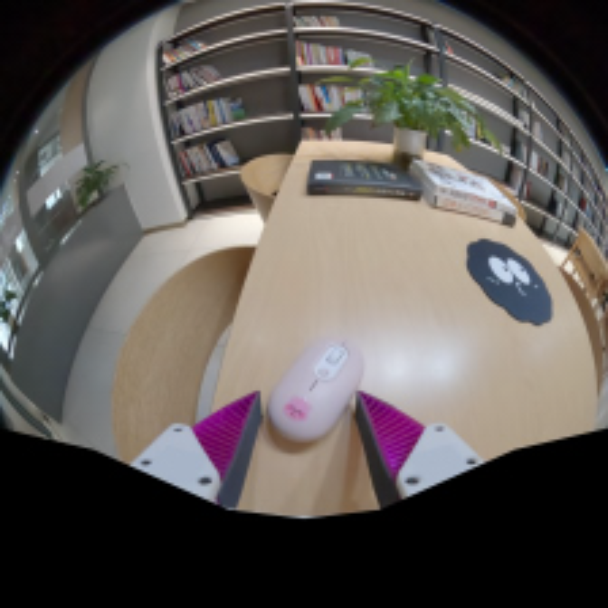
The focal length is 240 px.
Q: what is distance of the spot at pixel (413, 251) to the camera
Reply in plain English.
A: Maybe 33.1 centimeters.
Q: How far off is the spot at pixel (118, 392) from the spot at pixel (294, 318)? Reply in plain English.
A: Around 26.1 centimeters.
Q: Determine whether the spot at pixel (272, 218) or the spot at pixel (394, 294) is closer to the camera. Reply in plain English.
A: The spot at pixel (394, 294) is nearer the lens.
